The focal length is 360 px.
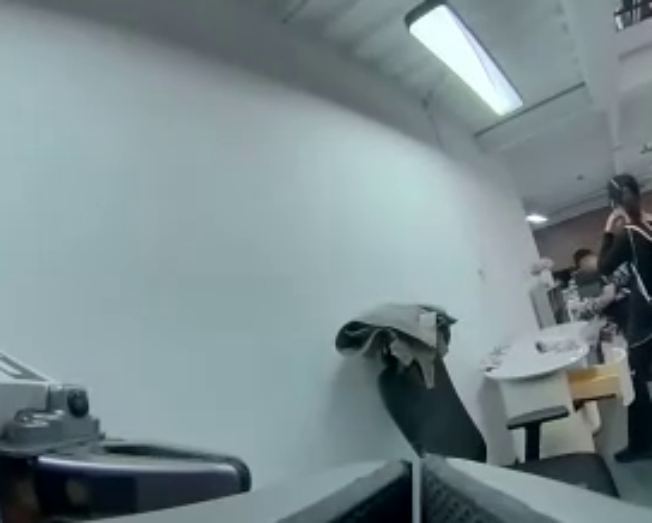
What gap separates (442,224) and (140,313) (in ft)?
5.763

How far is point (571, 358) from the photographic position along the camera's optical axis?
4.787ft

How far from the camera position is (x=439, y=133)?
8.398ft

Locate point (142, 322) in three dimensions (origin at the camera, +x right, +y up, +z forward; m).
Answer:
(-0.479, -0.153, 0.920)

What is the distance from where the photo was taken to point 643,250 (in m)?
1.398

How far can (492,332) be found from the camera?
2.237 metres

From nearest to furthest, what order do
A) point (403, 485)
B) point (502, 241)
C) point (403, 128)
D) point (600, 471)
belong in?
1. point (403, 485)
2. point (600, 471)
3. point (403, 128)
4. point (502, 241)

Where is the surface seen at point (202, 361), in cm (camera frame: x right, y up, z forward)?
(-34.6, -26.9, 98.7)

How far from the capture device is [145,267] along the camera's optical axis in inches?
37.98

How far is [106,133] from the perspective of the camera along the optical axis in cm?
96.6

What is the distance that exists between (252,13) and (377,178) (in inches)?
38.72

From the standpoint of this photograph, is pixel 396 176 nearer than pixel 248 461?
No

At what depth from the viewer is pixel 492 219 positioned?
2.860 m

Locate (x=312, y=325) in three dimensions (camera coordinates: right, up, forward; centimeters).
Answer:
(-4.9, -22.1, 126.6)

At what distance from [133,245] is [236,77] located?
0.776 m

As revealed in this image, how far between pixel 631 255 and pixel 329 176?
1.611 m

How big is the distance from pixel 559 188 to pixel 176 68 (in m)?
4.825

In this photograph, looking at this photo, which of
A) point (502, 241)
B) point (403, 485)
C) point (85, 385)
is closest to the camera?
point (403, 485)

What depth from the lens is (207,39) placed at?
4.225 ft

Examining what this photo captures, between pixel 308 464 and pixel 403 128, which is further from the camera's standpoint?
pixel 403 128

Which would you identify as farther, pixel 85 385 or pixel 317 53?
pixel 317 53

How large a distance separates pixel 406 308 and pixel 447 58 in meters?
1.251

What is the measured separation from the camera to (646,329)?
4.649 feet
